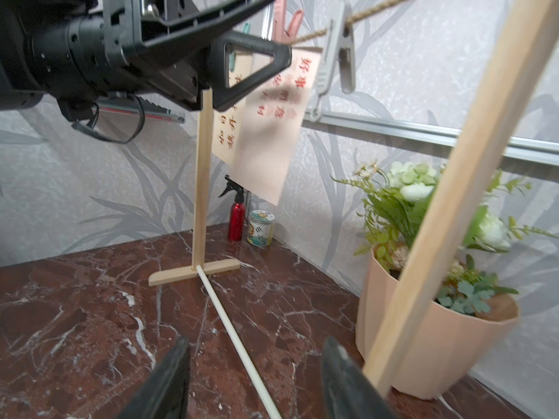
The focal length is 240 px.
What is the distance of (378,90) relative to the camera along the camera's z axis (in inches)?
22.95

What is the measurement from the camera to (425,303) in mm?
156

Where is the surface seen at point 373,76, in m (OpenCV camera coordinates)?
(0.218, -0.292, 0.586)

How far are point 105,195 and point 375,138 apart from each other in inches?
28.17

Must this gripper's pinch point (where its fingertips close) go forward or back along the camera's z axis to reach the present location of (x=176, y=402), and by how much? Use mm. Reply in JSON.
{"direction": "back", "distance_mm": 20}

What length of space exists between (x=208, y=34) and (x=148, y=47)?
3.4 centimetres

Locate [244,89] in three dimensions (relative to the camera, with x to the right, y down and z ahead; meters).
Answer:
(-0.032, -0.100, 0.209)

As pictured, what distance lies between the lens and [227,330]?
1.350ft

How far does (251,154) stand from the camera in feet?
0.954

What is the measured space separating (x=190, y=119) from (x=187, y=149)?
0.283ft

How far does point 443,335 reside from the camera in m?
0.346

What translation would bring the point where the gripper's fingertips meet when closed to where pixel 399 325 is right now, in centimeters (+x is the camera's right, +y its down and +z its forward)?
(8.6, 1.8, 6.5)

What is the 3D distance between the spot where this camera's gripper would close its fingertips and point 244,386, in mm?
337

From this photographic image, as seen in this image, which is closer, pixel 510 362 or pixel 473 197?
pixel 473 197

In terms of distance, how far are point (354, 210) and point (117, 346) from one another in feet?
1.933

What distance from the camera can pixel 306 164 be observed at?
74.3 cm

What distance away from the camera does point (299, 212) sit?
78.4 centimetres

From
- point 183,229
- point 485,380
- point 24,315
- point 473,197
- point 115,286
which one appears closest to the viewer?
point 473,197

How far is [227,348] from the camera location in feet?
1.334

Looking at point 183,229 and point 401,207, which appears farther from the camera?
point 183,229

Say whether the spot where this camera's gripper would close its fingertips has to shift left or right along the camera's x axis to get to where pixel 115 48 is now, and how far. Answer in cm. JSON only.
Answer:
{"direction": "left", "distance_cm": 8.8}

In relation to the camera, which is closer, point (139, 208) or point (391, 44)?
point (391, 44)

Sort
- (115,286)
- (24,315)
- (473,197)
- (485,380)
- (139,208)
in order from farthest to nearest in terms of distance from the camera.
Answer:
(139,208)
(485,380)
(115,286)
(24,315)
(473,197)

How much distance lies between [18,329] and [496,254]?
2.772 feet

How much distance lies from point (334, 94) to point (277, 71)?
0.507m

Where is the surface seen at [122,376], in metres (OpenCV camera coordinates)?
(-0.233, 0.231, 0.323)

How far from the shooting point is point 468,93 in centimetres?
48.2
